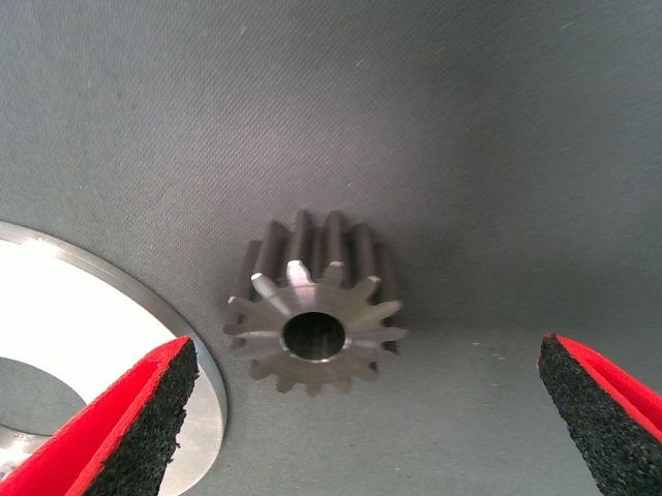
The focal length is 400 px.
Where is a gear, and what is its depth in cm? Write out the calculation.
Location: (313, 297)
Edges: (225, 323), (394, 285)
Apparent span = √((394 - 225)² + (323 - 285)²) = 173 px
True span ≈ 3.9 cm
Distance = focal length × true span / apparent span = 400 × 3.9 / 173 = 9.0 cm
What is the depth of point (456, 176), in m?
0.10
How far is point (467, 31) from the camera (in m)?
0.08
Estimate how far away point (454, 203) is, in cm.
10.0
